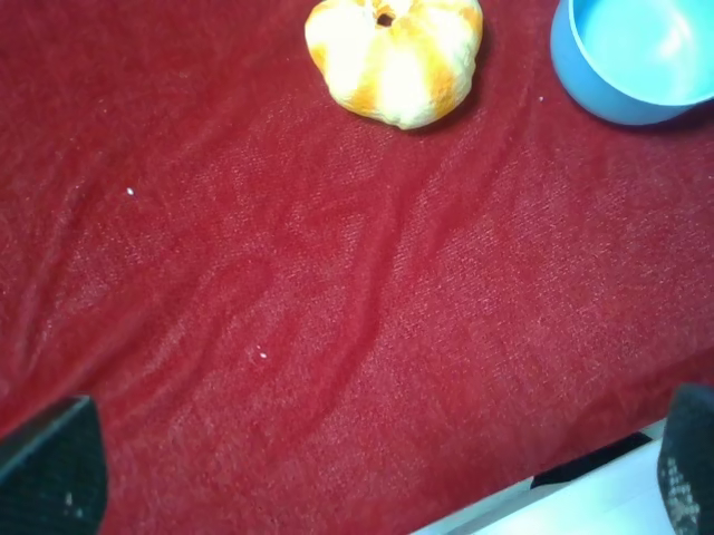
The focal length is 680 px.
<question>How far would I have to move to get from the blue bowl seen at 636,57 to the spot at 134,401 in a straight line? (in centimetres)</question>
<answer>38.0 centimetres.</answer>
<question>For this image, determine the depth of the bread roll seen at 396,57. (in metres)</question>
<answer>0.390 metres.</answer>
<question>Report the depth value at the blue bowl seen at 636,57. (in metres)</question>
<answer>0.444 metres.</answer>
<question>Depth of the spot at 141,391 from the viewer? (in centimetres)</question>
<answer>39.8 centimetres.</answer>
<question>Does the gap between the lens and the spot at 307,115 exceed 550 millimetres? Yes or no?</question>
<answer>No.</answer>
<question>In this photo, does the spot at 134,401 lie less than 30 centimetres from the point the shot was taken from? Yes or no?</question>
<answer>No.</answer>
